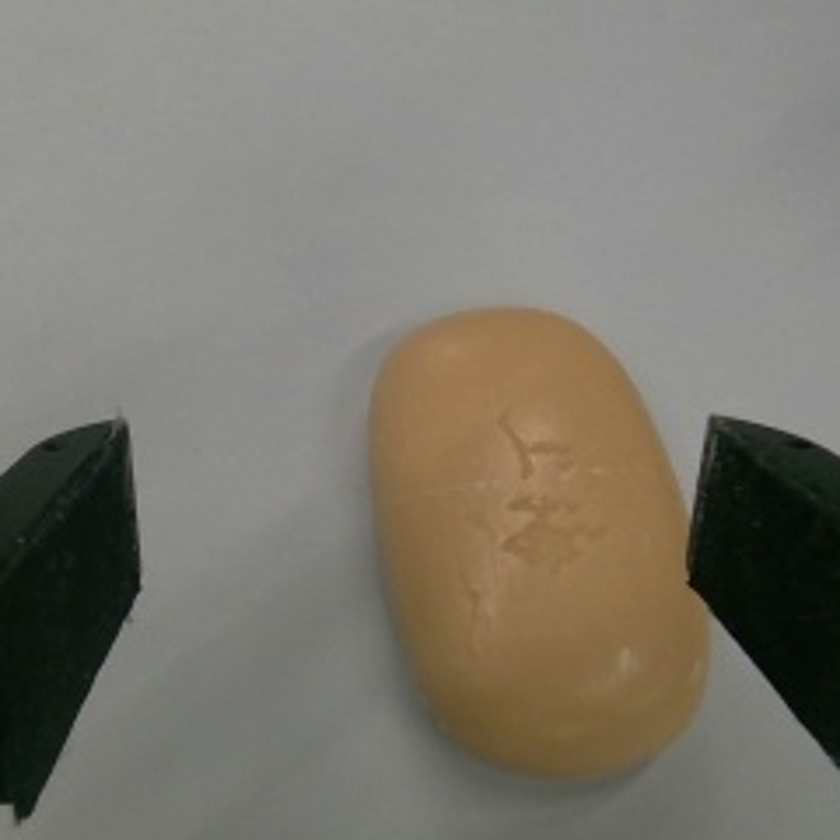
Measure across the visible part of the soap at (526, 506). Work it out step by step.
True size ≈ 8.9 cm
Edges: (484, 308), (584, 777)
Size in pixels = sqrt((584 - 484)^2 + (777 - 308)^2) = 480 px
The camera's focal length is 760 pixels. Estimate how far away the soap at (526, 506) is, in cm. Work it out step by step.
Depth = focal length * true size / size in pixels = 760 * 8.9 / 480 = 14.1 cm
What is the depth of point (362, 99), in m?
0.214
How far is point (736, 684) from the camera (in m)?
0.145
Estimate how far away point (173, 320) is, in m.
0.183
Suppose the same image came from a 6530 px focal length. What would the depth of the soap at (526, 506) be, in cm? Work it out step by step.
Depth = focal length * true size / size in pixels = 6530 * 8.9 / 480 = 121.1 cm
